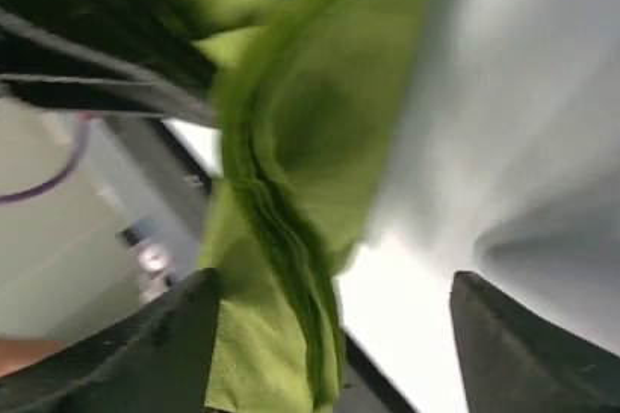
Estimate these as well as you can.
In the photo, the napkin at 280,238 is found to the left of the gripper.
